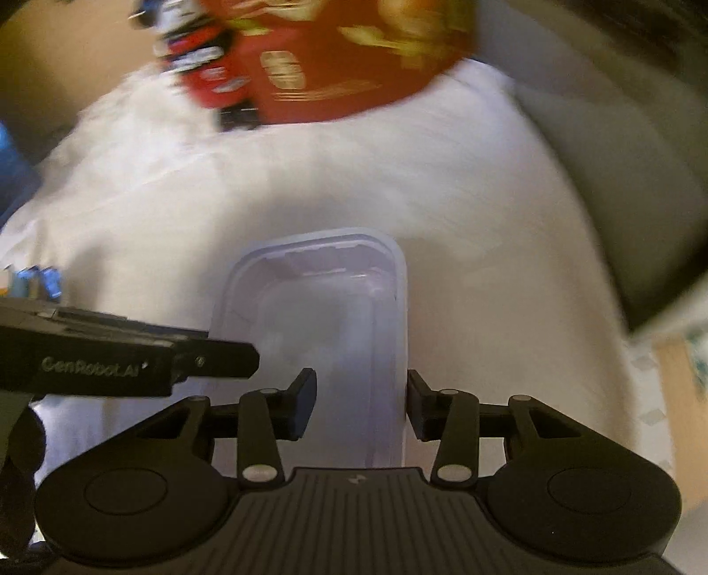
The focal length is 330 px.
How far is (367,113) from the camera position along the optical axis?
31.3cm

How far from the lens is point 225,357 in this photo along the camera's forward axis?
0.133 meters

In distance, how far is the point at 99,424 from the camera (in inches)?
9.12

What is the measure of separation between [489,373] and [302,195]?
0.215 m

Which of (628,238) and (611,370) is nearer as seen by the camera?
(628,238)

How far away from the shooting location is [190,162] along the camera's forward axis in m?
0.352

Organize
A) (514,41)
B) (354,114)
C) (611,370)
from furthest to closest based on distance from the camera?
(354,114) > (514,41) > (611,370)

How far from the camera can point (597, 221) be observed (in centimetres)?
18.5

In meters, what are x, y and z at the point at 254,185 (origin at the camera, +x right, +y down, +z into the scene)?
(-0.103, -0.112, 0.307)

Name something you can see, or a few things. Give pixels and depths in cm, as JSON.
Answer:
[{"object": "red snack bag", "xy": [354, 67], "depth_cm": 25.3}]

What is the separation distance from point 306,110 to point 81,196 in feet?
1.236

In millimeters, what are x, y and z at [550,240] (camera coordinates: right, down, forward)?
(141, -41, 210)

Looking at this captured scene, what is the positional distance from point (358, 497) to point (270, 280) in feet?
0.524

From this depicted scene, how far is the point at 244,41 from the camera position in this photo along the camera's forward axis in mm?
236

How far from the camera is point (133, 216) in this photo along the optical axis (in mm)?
341

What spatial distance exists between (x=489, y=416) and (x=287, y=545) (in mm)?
66

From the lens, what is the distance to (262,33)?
0.724 feet

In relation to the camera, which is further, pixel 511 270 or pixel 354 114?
pixel 354 114
